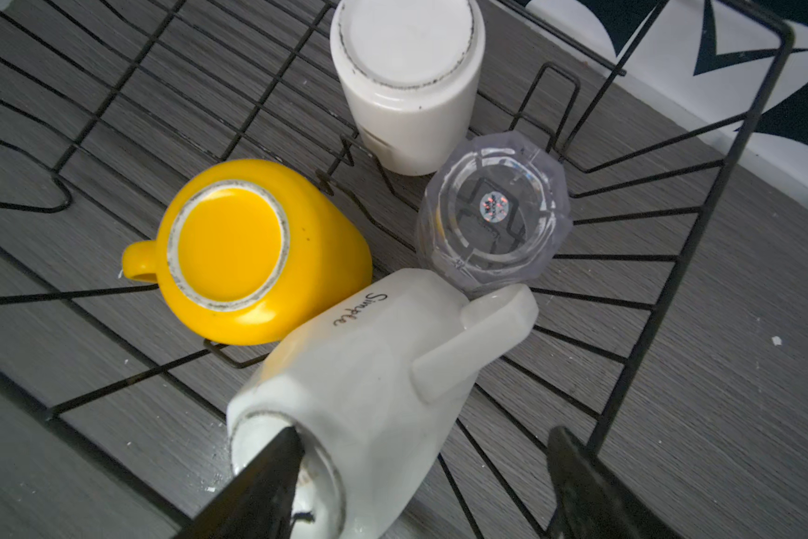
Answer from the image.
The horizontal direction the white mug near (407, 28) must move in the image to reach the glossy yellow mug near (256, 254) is left.
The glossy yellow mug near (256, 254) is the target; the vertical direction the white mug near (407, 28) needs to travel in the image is down.
